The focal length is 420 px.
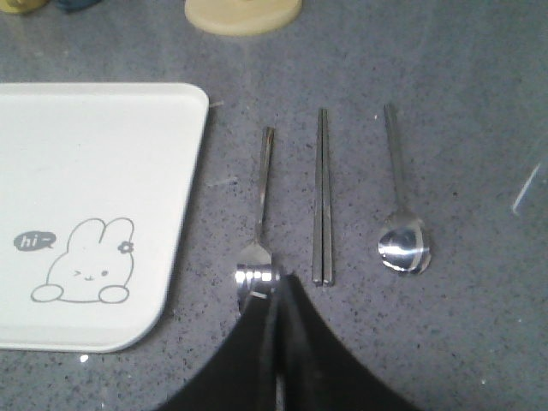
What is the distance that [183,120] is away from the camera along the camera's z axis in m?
0.398

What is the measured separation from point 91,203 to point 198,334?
0.480 feet

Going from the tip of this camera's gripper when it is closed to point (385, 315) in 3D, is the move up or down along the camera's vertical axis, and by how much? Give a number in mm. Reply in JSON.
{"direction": "down", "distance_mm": 45}

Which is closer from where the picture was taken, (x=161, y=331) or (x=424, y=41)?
(x=161, y=331)

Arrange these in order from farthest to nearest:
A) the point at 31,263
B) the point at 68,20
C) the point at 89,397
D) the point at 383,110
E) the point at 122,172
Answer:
the point at 68,20, the point at 383,110, the point at 122,172, the point at 31,263, the point at 89,397

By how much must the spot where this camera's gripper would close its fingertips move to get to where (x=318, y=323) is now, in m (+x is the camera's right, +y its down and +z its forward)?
(0.007, -0.005, -0.029)

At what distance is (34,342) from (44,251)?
7.1 centimetres

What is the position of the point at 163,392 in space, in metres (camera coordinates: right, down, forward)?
(-0.064, 0.116, 0.250)

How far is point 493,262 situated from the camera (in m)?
0.293

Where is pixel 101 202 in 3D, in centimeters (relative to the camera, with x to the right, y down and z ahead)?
(-13.6, 0.6, 34.0)

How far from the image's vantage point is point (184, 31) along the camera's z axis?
1.649 ft

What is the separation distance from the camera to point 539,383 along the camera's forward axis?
0.243 m

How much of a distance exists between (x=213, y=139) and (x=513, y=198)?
250mm

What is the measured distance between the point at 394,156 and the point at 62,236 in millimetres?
273

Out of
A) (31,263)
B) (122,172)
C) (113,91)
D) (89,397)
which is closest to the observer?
(89,397)

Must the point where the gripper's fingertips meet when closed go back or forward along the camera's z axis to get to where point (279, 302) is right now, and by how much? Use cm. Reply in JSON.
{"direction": "back", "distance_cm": 1.9}

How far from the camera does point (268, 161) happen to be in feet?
1.188

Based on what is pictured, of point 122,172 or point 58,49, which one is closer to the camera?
point 122,172

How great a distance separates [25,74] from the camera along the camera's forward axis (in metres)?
0.458

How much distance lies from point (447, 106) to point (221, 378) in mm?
387

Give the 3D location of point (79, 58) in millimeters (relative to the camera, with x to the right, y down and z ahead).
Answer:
(-213, -152, 472)

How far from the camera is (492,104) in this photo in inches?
15.57

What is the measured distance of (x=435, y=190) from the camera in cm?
33.5

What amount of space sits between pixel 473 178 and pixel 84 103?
36.5cm

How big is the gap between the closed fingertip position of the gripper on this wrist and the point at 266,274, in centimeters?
17.9

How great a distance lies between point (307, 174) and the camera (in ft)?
1.152

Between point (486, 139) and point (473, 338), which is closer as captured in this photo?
point (473, 338)
